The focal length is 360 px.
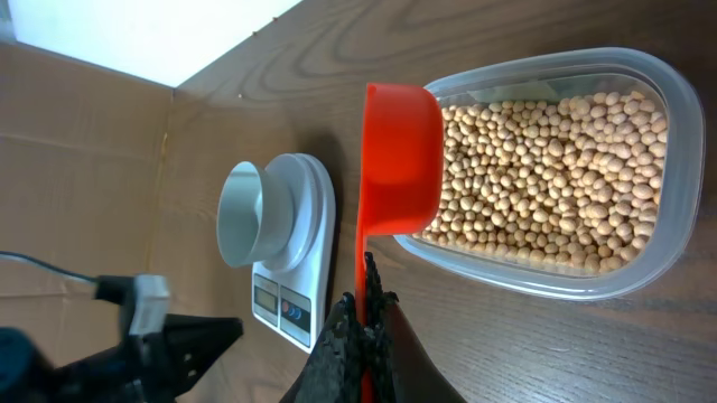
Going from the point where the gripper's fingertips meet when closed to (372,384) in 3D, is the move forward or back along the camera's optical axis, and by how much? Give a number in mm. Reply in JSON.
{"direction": "back", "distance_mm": 31}

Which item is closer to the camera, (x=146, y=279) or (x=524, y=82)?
(x=524, y=82)

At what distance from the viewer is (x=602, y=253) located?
0.569 ft

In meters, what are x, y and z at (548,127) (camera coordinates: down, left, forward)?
(-0.042, -0.112, 0.209)

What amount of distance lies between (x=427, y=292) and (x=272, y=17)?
523 millimetres

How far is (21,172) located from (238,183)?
77.6 cm

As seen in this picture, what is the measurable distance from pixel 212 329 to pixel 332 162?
223 millimetres

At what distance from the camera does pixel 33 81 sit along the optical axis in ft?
2.828

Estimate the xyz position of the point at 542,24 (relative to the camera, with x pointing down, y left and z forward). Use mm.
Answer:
(-126, -135, 259)

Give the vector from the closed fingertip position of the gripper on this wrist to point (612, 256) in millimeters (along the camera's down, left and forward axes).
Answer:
(-8, -122, 75)

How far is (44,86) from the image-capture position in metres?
0.877

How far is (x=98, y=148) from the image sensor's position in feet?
3.140

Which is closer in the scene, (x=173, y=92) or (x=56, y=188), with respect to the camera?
(x=56, y=188)

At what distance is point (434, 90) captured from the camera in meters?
0.239

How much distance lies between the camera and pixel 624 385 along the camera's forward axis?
7.85 inches

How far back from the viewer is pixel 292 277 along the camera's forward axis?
420 mm

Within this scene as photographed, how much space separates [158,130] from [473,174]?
3.474ft

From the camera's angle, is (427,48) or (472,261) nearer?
(472,261)

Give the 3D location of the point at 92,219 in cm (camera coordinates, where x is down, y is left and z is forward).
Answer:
(5.5, 69.7, 95.6)

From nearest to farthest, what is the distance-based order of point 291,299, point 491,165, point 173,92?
point 491,165 < point 291,299 < point 173,92

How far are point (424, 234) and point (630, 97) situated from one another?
129mm

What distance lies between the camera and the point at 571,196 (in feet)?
0.661

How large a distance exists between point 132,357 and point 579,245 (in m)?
0.369

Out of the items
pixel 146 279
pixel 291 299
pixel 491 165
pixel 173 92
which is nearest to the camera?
pixel 491 165

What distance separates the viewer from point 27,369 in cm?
26.3

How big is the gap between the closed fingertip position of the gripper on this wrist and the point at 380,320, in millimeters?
18

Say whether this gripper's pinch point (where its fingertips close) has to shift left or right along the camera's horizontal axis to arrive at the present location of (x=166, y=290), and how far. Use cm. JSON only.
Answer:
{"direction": "left", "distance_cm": 17.1}
